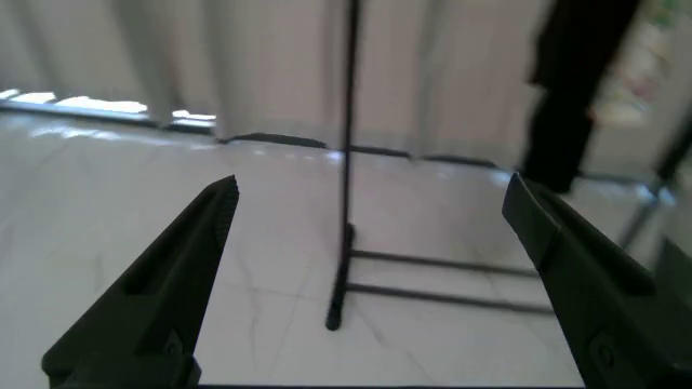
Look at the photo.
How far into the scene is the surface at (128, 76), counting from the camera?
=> 5.6 feet
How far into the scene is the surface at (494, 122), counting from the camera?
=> 5.2 feet
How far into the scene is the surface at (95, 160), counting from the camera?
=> 5.0 feet
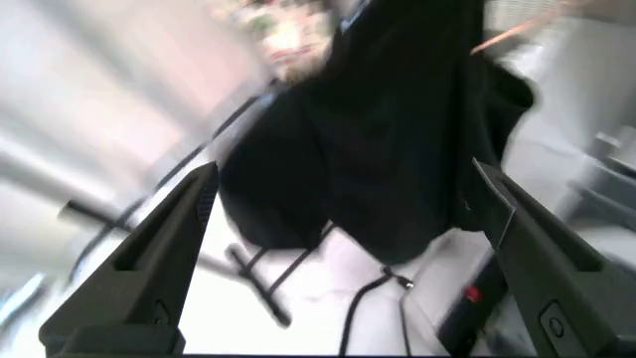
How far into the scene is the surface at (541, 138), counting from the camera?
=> 3.6 feet
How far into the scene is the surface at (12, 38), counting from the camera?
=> 3.3 feet
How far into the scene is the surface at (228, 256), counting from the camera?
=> 4.3 feet
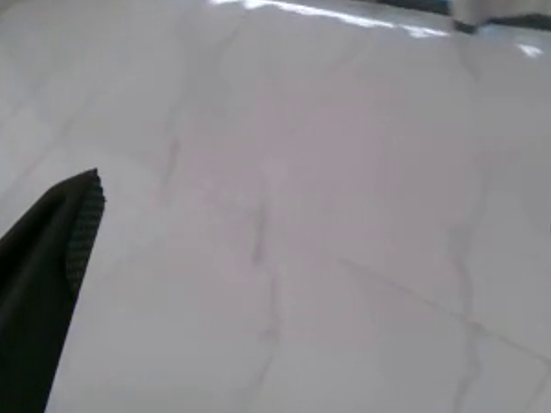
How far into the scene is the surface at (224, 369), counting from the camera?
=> 3.3 feet
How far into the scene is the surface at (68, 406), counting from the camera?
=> 3.4 feet
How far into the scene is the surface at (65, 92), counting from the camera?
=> 6.2 feet
